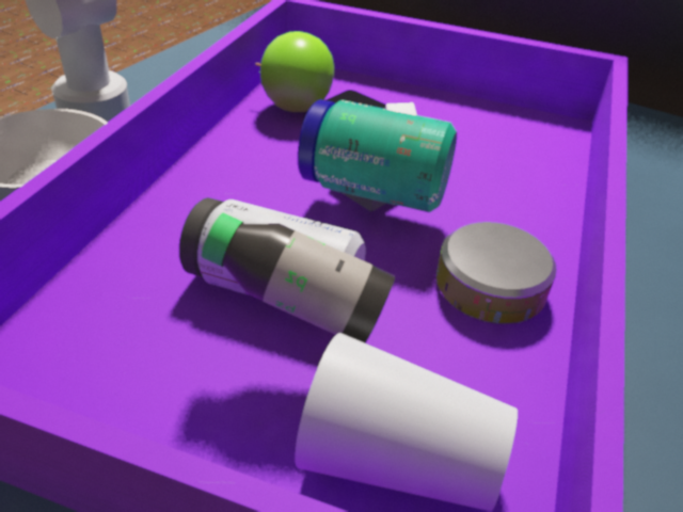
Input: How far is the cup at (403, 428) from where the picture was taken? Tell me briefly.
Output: About 31.6 centimetres.
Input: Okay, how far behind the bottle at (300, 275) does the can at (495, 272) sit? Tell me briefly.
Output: Something like 9.8 centimetres.
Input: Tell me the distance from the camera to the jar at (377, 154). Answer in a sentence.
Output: The depth is 48.2 centimetres.
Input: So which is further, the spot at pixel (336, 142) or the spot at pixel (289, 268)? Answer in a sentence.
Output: The spot at pixel (336, 142) is deeper.
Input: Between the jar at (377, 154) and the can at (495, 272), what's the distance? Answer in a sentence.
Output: The distance is about 12.5 centimetres.
